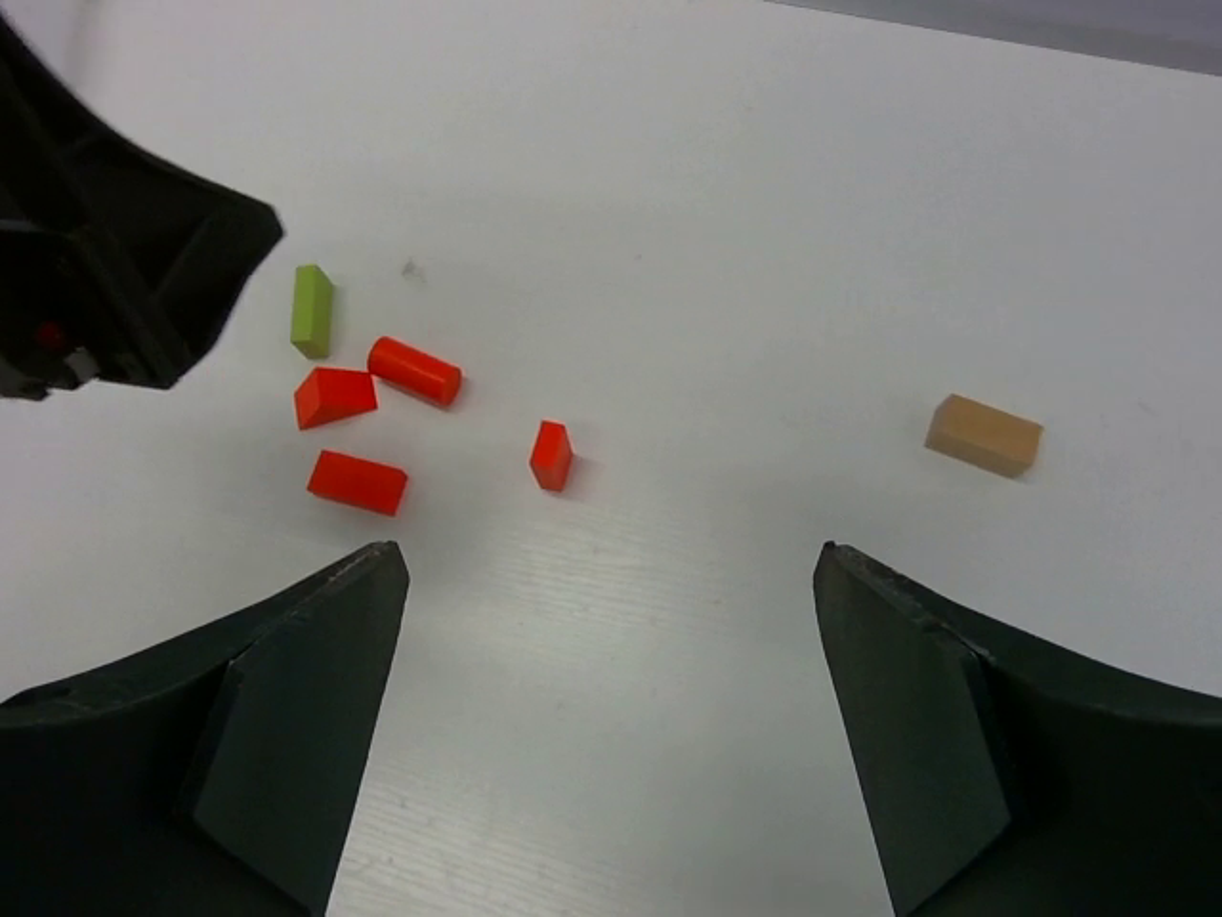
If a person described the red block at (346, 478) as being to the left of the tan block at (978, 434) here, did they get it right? yes
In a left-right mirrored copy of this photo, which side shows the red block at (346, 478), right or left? right
